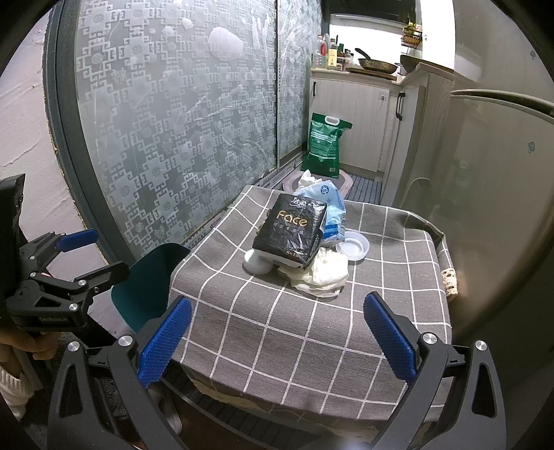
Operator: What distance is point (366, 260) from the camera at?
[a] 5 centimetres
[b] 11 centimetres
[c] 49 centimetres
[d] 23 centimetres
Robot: d
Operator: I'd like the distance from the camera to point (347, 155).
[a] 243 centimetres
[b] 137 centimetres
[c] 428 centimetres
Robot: b
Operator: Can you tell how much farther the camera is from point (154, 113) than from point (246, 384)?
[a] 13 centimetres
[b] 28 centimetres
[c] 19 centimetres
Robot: b
